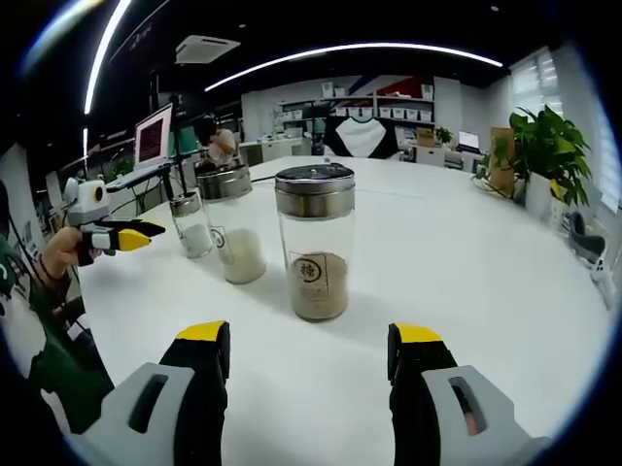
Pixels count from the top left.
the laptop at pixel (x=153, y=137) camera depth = 23.7 inches
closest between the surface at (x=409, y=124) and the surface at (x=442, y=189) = the surface at (x=442, y=189)
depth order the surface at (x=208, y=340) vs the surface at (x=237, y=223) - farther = the surface at (x=237, y=223)
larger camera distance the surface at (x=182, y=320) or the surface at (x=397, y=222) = the surface at (x=397, y=222)
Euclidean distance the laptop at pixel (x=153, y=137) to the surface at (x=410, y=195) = 37.9 inches
